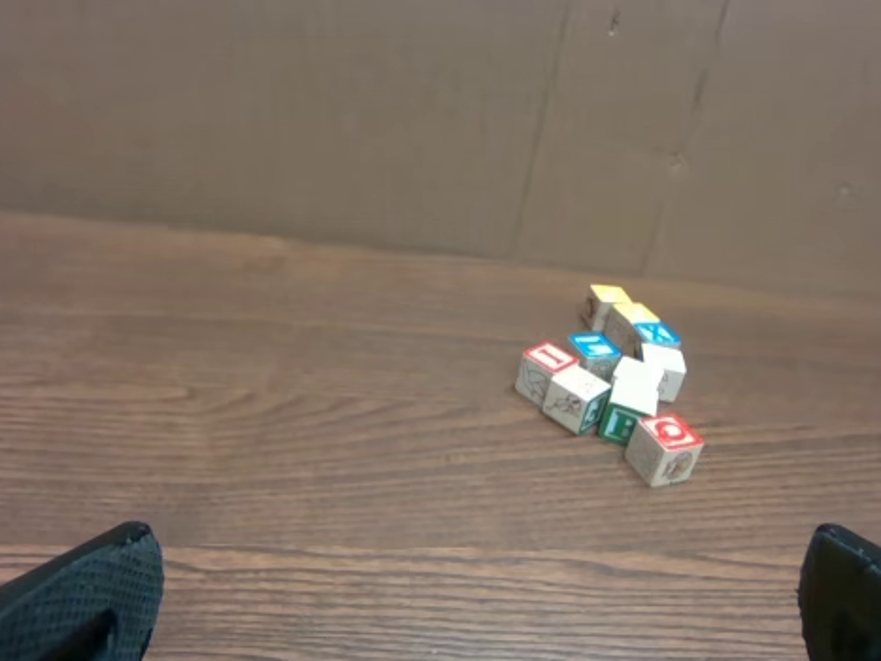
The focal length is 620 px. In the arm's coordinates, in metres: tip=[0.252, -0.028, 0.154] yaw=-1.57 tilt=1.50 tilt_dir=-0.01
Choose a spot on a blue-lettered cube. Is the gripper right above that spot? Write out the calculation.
Blue-lettered cube: pixel (597, 352)
Going straight down, the gripper lands: below the picture
Gap right in the picture ≈ 0.113 m
Gap up in the picture ≈ 0.307 m
Picture right, in the arm's axes = (cos(yaw), sin(yaw)) = (cos(-1.57), sin(-1.57)) = (0.001, -1.000)
Picture up, in the arm's axes = (-sin(yaw), cos(yaw)) = (1.000, 0.001)
Move = gap right × picture right + gap up × picture up = 0.113 × (0.001, -1.000) + 0.307 × (1.000, 0.001) = (0.307, -0.113) m
Target = tip + move = (0.252, -0.028) + (0.307, -0.113) = (0.559, -0.141) m
Distance to move = √(0.307² + (-0.113)²) = 0.327 m
Lined up (within 0.02 m)? 0.327 ≥ 0.02, so no
